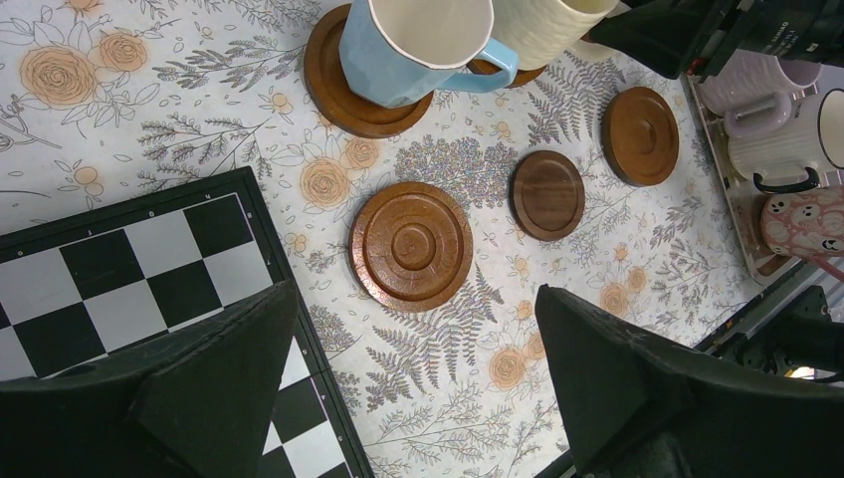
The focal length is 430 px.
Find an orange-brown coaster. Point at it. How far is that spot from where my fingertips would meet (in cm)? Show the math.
Where the fingertips would meet: at (417, 297), depth ≈ 14.9 cm
Orange-brown coaster: at (411, 231), depth ≈ 36.4 cm
Ahead = object depth - fingertip depth = 36.4 - 14.9 = 21.5 cm
Right of the fingertips ≈ -0.9 cm
Down from the fingertips ≈ -2.9 cm
Straight-line distance = sqrt(ahead^2 + right^2 + down^2) = sqrt(21.5^2 + (-0.9)^2 + (-2.9)^2) = 21.7 cm
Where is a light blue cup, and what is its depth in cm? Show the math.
Location: (438, 35)
Edges: (340, 53), (516, 53)
Apparent size = 516 - 340 = 176 px
Real size ≈ 11.9 cm
Depth = focal length * real size / apparent size = 430 * 11.9 / 176 = 29.1 cm
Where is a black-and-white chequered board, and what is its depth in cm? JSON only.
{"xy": [121, 273], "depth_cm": 27.0}
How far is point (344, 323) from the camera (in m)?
0.345
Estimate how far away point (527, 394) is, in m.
0.414
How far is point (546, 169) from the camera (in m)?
0.423
